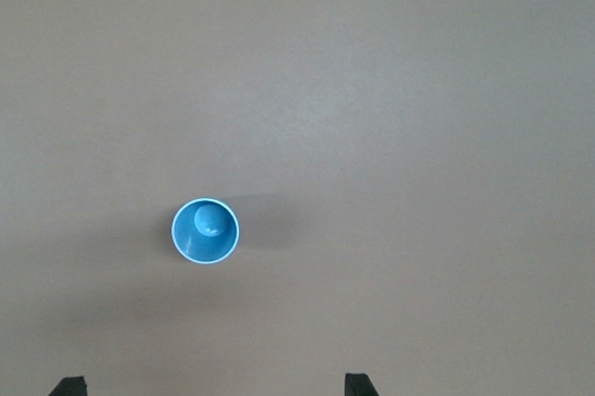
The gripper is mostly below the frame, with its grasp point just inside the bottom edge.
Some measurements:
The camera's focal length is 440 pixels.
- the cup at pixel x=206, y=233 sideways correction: 4 cm left.
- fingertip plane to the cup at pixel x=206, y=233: 44 cm.
